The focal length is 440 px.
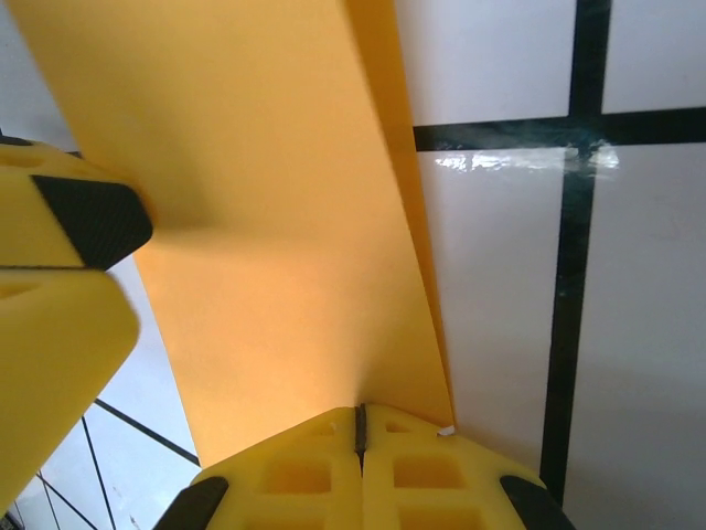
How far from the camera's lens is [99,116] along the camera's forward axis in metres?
0.115

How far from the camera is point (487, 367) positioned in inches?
2.90

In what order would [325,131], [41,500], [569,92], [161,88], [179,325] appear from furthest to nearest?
[41,500] → [179,325] → [161,88] → [325,131] → [569,92]

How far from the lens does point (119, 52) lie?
10.2 centimetres

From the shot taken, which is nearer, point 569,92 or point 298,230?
point 569,92

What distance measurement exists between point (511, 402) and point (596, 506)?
2.0 cm

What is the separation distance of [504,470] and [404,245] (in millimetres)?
38

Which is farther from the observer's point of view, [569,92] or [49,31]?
[49,31]

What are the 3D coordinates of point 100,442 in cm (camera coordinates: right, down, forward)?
(-11.5, 7.9, 19.7)

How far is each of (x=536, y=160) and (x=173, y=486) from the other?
0.558 ft

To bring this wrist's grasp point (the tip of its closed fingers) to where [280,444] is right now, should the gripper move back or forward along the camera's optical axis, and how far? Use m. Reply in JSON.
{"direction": "back", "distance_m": 0.020}

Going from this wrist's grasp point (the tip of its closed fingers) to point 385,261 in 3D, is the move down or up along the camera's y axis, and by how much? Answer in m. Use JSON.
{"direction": "up", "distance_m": 0.036}

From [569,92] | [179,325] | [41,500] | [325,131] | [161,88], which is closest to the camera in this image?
[569,92]

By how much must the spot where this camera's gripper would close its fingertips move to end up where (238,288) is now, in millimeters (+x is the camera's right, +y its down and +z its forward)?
(-29, -30, 12)

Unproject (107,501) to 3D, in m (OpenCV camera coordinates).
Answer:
(-0.124, 0.117, 0.217)

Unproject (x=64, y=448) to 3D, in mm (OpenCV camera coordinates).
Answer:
(-157, 97, 234)

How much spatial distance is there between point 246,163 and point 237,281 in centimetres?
2.8

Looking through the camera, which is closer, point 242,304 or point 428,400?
point 428,400

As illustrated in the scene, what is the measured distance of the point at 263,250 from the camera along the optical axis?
0.096m

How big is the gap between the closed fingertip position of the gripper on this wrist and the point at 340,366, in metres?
0.015

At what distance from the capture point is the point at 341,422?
8.1 cm

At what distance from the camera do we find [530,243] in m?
0.064

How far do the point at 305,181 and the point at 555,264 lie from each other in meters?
0.047

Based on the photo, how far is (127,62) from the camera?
0.336 ft

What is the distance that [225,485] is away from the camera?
6.2 cm

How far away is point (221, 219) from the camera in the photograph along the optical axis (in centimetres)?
10.1
